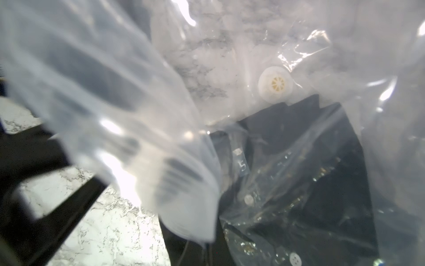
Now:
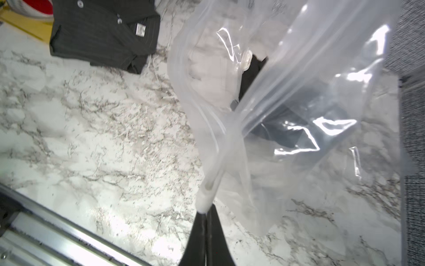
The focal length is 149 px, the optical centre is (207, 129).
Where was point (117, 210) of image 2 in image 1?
out of view
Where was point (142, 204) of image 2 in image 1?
out of view
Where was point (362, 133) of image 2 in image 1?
out of view
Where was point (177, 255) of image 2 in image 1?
out of view
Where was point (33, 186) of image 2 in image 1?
out of view
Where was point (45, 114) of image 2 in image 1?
[45, 191]
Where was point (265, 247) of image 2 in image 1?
out of view
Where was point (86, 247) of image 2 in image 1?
out of view
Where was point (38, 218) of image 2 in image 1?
out of view
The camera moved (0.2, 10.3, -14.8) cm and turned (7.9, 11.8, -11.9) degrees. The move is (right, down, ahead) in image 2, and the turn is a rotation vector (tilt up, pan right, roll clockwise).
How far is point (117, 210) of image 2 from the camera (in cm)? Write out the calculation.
Same point in image 1: out of view, so can't triangulate
Depth ≈ 29.7 cm
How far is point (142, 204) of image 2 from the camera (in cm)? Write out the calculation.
Same point in image 1: out of view, so can't triangulate
Depth ≈ 30.4 cm
